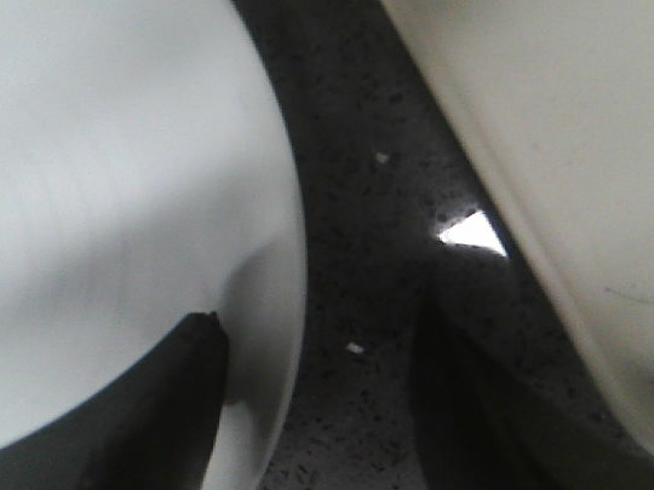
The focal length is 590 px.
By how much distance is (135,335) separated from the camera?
12.4 centimetres

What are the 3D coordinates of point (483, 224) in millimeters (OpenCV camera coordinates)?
(31, -4, 119)

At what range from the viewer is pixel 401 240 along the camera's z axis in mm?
120

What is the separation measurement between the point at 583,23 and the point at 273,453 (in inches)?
4.16

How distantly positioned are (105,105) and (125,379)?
56 mm

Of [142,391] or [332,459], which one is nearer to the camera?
[142,391]

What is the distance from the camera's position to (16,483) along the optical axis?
0.064 metres

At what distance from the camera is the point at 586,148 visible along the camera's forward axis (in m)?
0.113

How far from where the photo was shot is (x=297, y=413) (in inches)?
5.03

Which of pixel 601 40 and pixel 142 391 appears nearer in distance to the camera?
pixel 142 391

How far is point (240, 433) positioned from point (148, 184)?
56 mm

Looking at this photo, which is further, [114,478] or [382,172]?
[382,172]

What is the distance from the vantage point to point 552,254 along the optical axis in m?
0.108

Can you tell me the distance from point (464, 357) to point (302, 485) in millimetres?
53

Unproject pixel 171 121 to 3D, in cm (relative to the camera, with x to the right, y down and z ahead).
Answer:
(-3.1, -2.4, 11.6)

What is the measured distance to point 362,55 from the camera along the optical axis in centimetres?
11.5

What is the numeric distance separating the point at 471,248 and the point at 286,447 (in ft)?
0.189

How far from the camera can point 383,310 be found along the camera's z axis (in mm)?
123

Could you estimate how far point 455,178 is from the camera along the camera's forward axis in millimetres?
117

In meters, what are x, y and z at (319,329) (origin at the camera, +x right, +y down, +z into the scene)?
(-0.002, 0.018, 0.125)

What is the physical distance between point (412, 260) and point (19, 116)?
8.4cm
